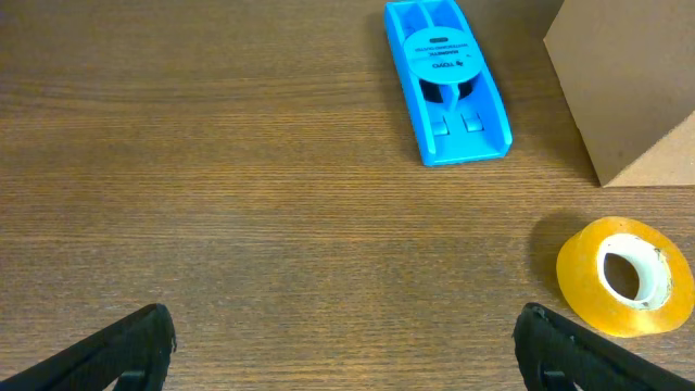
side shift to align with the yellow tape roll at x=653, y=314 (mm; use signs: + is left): -140
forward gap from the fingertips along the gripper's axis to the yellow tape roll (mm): 49
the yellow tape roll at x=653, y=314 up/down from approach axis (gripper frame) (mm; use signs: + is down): 46
